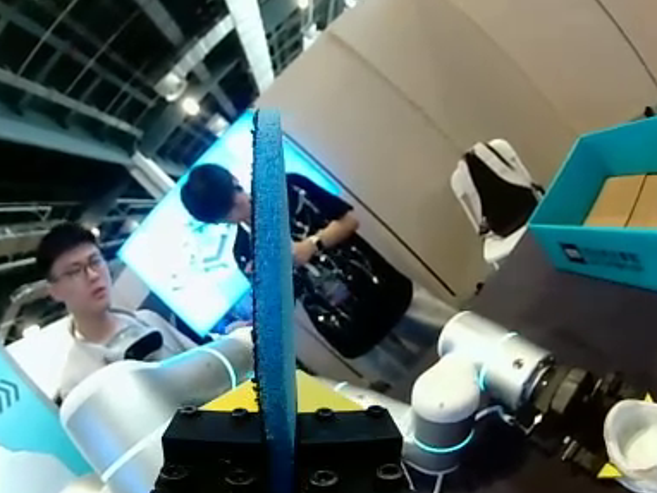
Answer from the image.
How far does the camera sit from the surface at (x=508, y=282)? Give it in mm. Looks like 856 millimeters.
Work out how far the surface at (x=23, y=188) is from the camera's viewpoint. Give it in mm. Close to 4679 millimeters.
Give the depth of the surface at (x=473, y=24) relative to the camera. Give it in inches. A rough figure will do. Estimated at 74 inches.
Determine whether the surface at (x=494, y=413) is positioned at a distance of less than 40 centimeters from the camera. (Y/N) N
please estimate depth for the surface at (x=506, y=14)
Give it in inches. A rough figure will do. Roughly 68 inches.
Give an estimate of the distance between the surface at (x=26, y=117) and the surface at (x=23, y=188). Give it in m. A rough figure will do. I'd say 1.35 meters.
